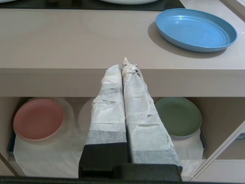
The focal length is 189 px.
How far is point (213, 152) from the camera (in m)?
0.697
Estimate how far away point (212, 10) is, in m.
0.579
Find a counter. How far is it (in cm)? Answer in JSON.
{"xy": [35, 46], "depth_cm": 42.1}
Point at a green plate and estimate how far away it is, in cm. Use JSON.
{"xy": [178, 116], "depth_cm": 76.8}
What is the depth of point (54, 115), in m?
0.773
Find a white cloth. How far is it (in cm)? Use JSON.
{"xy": [49, 154], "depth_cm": 69.3}
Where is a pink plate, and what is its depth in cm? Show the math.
Position in the image: (38, 119)
Endpoints: (13, 119), (64, 119)
Apparent span = 64 - 13 = 51 px
Physical span ≈ 19.1 cm
Distance from the camera = focal length * physical span / apparent span = 189 * 19.1 / 51 = 70.8 cm
